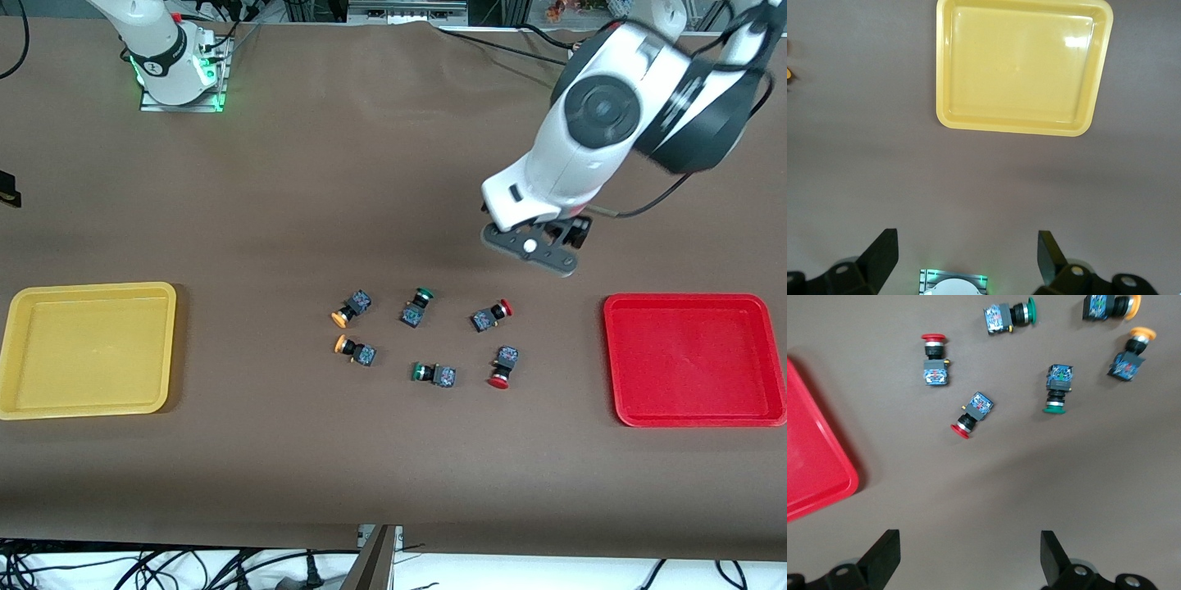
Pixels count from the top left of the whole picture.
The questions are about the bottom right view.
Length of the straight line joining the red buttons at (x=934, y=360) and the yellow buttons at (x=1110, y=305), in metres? Approximately 0.286m.
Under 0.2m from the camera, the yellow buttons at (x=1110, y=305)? No.
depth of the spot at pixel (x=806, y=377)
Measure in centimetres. Approximately 39.8cm.
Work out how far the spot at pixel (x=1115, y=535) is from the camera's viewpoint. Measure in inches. Approximately 19.1in.
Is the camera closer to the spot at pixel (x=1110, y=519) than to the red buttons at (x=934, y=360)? No.
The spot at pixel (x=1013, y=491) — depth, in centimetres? Approximately 45.7cm.
